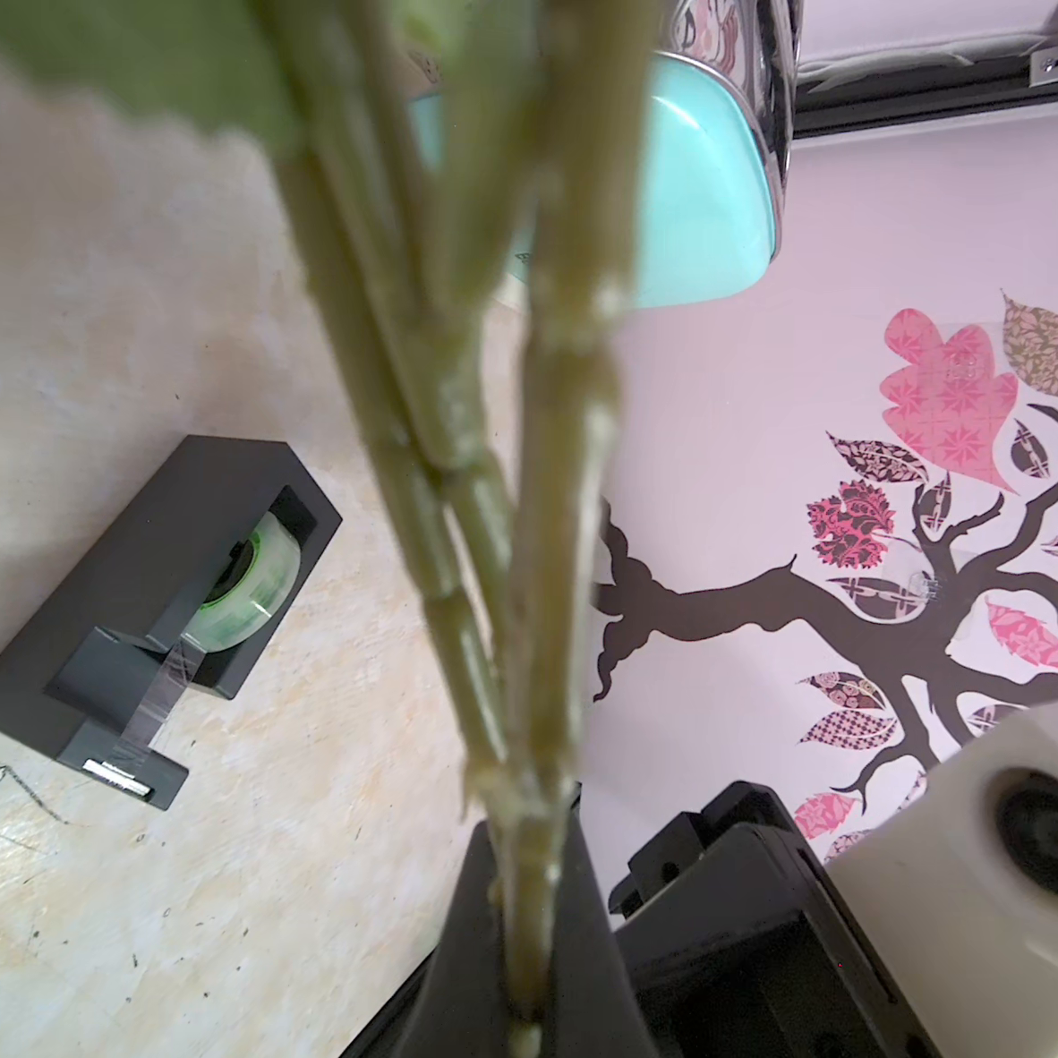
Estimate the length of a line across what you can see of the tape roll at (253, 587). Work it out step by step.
Actual size ≈ 2.1 cm
Edges: (224, 572), (279, 607)
Size in the image = √((279 − 224)² + (607 − 572)²) = 65 px
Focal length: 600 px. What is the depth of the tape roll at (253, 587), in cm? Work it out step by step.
Distance = focal length × actual size / size in the image = 600 × 2.1 / 65 = 19.4 cm
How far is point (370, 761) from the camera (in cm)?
37.5
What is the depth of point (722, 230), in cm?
32.0
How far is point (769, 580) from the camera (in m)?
0.66
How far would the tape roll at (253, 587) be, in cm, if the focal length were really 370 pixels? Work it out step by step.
Distance = focal length × actual size / size in the image = 370 × 2.1 / 65 = 12.0 cm
